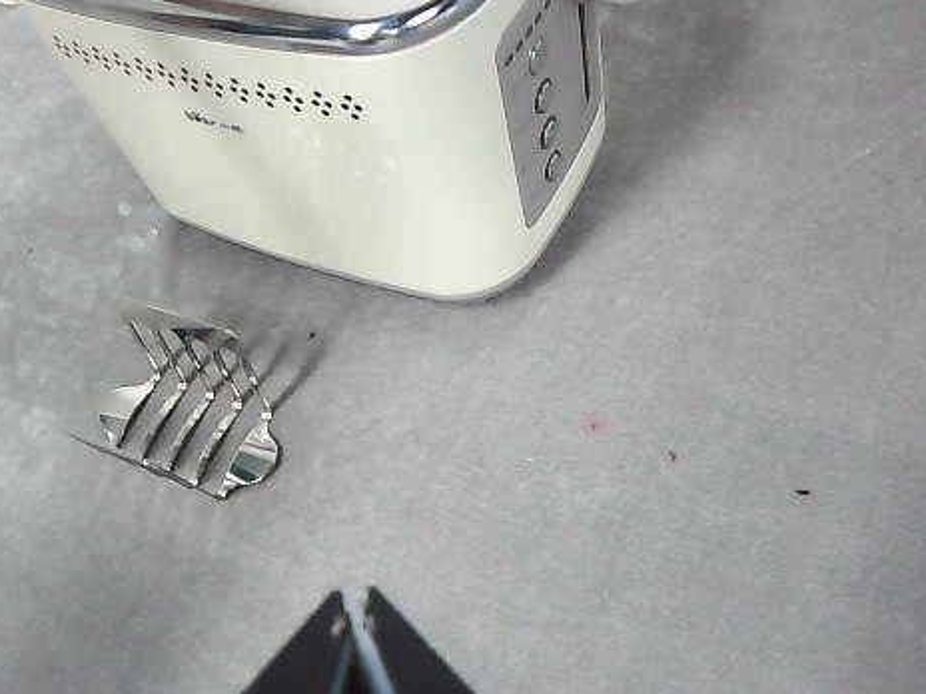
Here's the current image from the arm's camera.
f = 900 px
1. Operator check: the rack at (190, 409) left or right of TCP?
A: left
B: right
A
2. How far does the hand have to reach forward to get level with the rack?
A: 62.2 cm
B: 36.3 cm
B
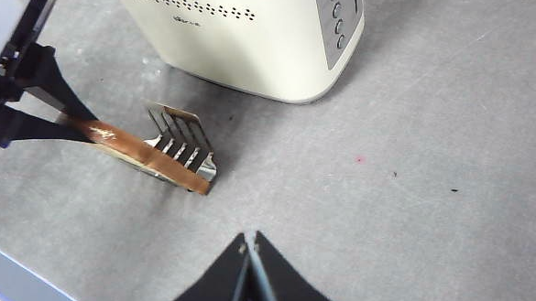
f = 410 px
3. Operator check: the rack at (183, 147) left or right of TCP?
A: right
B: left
B
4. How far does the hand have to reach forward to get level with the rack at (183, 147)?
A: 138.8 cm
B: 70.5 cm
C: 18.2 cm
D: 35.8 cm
D
